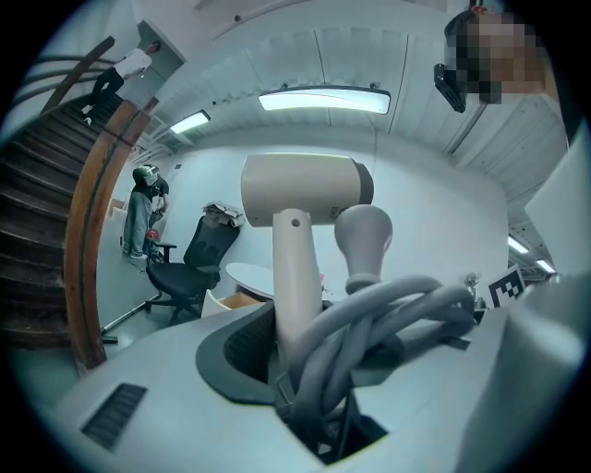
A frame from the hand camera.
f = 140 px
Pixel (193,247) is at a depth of 1.23 m.
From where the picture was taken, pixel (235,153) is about 1.76 m away.
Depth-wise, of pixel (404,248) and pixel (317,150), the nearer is pixel (404,248).
